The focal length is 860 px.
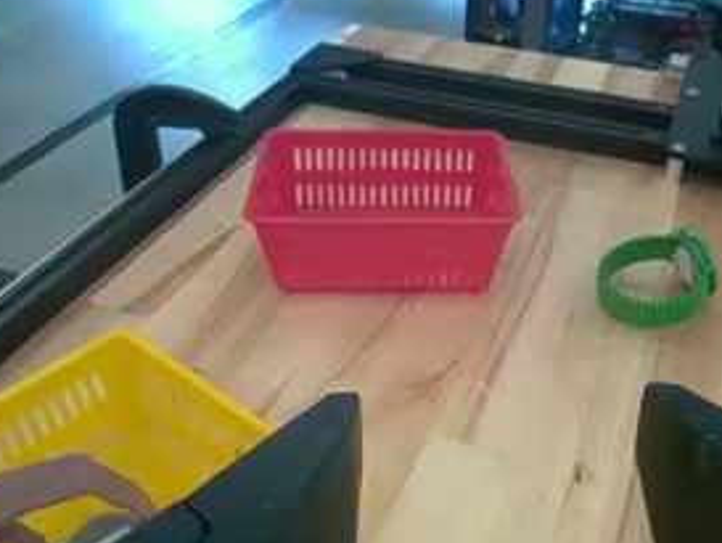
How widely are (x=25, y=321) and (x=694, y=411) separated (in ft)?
1.449

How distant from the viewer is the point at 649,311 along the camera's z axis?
473 millimetres

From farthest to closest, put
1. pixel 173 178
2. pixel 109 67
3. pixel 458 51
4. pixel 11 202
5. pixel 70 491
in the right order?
pixel 109 67 > pixel 11 202 > pixel 458 51 > pixel 173 178 > pixel 70 491

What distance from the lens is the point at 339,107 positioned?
2.390 ft

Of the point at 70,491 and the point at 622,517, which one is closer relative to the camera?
the point at 70,491

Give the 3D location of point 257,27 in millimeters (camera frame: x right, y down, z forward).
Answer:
(-391, -938, 3346)

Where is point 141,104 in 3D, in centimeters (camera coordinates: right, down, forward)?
(-16.1, -12.3, 64.9)

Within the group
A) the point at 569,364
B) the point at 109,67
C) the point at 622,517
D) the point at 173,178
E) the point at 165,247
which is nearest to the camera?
the point at 622,517

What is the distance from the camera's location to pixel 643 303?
473mm

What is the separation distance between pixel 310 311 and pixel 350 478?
1.327ft

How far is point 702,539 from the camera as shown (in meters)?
0.084

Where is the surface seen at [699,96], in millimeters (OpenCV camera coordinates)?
(272, -140, 667)

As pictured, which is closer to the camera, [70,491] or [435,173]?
[70,491]

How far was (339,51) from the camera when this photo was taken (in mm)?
776

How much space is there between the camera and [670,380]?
442 mm

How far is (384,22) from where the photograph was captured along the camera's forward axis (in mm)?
3398

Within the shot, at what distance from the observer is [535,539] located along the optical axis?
1.191ft

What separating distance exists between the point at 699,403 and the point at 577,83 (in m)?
0.702

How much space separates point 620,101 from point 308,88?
26.0cm

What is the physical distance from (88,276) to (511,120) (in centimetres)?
34.2

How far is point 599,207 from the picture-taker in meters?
0.587

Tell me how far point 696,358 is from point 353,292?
7.82 inches

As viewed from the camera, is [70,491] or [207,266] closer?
[70,491]
